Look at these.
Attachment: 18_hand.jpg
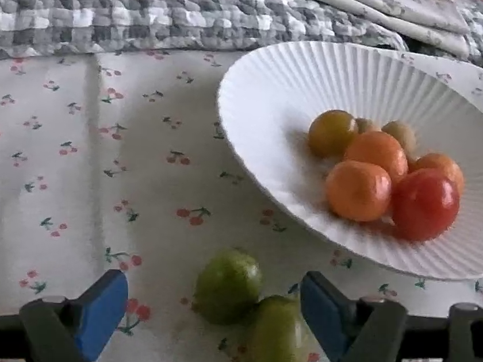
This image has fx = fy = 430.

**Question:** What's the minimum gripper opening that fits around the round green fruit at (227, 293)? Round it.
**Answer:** About 0.03 m.

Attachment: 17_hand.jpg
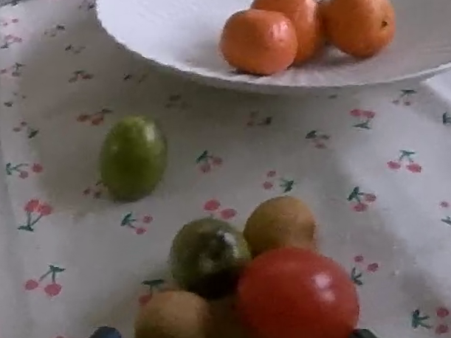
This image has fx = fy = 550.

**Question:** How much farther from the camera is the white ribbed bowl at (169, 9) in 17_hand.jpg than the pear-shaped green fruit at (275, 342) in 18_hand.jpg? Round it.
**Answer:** 0.14 m.

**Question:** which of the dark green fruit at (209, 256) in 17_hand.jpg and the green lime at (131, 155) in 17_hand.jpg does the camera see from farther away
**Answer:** The green lime.

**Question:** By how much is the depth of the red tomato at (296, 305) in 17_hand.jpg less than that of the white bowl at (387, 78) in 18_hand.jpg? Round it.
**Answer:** 0.16 m.

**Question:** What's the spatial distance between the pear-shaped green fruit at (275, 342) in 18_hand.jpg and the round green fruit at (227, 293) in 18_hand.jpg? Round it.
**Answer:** About 0.03 m.

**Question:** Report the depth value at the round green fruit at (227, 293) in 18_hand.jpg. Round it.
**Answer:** About 0.17 m.

